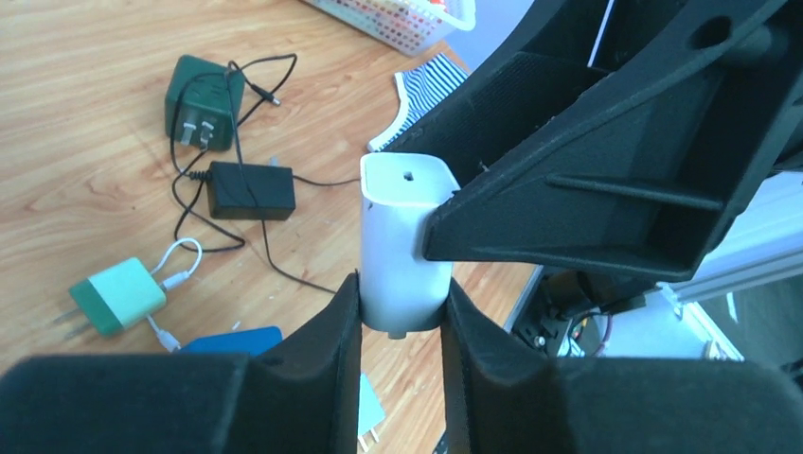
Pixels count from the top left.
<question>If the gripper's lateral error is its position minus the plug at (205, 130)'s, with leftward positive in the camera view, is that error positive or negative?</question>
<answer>negative</answer>
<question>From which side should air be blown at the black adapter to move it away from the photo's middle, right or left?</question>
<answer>right</answer>
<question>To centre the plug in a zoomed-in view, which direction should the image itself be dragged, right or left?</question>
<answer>right</answer>
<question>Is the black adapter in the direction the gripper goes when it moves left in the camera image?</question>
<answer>yes</answer>
